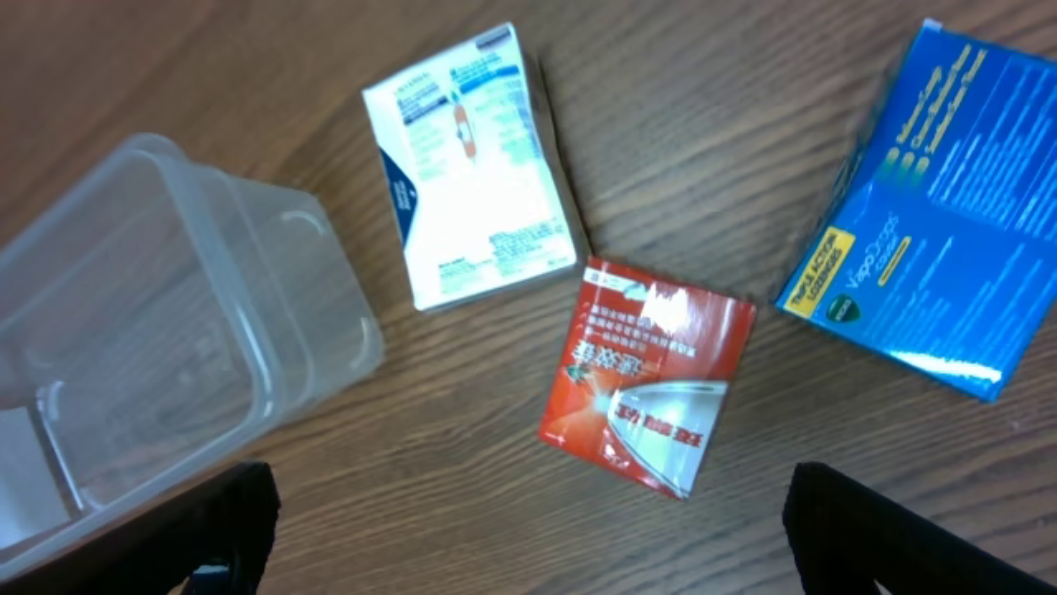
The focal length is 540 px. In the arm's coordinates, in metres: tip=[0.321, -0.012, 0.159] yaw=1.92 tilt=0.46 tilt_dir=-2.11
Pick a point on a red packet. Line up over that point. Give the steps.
Red packet: pixel (658, 333)
Where the gripper would land: (624, 355)
Error right in the picture ≈ 0.013 m
Error up in the picture ≈ 0.010 m
Picture right, in the arm's axes = (cos(yaw), sin(yaw)) = (cos(1.92), sin(1.92)) = (-0.342, 0.940)
Picture up, in the arm's axes = (-sin(yaw), cos(yaw)) = (-0.940, -0.342)
Move = error right * picture right + error up * picture up = 0.013 * (-0.342, 0.940) + 0.010 * (-0.940, -0.342) = (-0.014, 0.009) m
New position = tip + move = (0.321, -0.012) + (-0.014, 0.009) = (0.307, -0.003) m
Length of the move = sqrt((-0.014)^2 + 0.009^2) = 0.017 m
Lined up before moving (within 0.02 m)? 0.017 < 0.02, so yes
